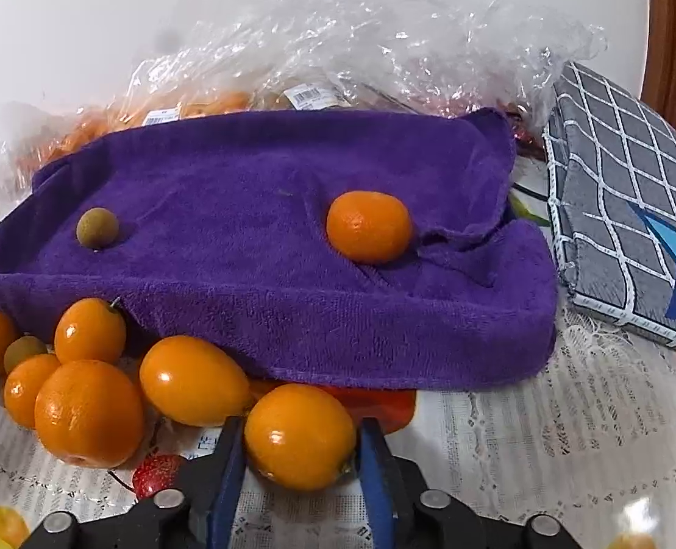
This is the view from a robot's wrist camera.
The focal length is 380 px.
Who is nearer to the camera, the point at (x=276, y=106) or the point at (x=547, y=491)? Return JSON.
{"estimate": "point at (x=547, y=491)"}
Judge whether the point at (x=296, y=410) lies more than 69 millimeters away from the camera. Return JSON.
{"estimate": true}
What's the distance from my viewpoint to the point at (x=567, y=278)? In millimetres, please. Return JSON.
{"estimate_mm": 164}
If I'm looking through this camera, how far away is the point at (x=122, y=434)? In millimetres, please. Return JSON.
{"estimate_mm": 101}
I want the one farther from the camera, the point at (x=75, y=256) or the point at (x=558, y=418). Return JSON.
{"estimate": "point at (x=75, y=256)"}
